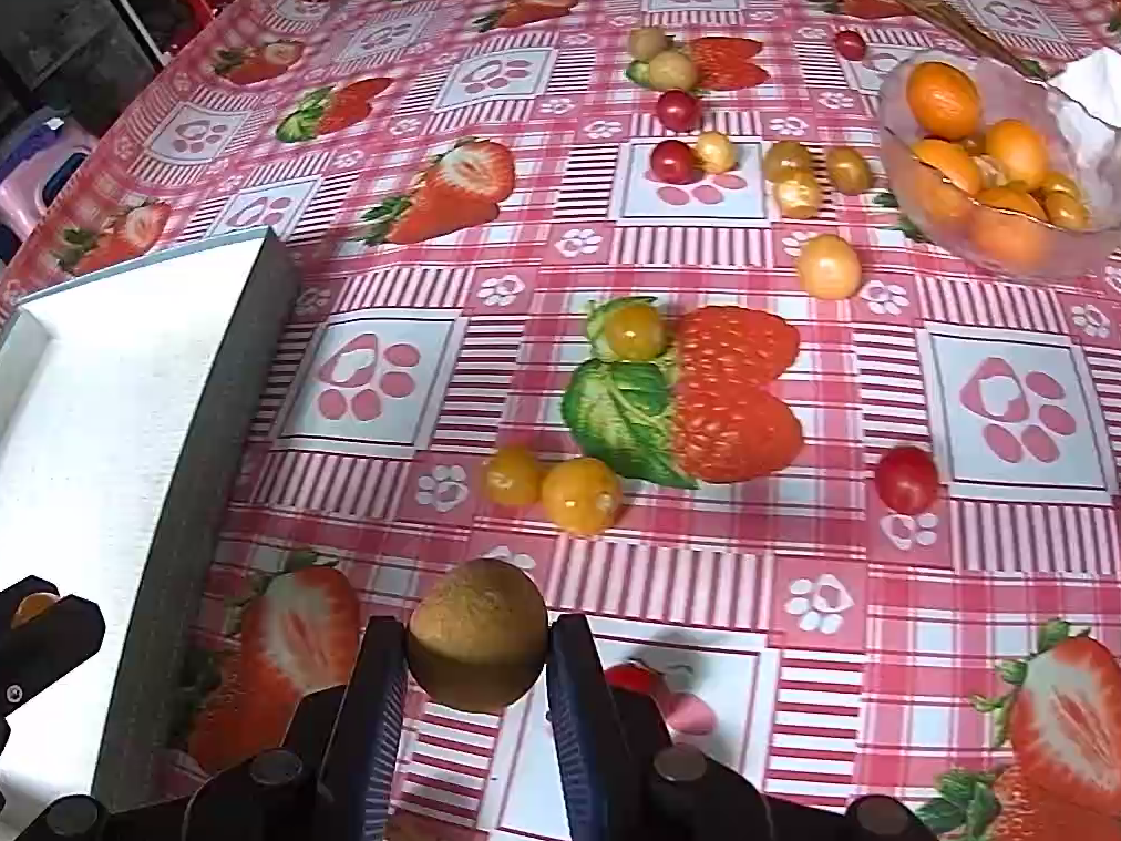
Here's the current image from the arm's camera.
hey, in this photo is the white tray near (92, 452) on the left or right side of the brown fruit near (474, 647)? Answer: left
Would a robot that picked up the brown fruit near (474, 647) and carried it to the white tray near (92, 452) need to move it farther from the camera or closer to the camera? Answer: farther
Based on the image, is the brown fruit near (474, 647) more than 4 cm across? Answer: no
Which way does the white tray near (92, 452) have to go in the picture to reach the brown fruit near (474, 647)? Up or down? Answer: down
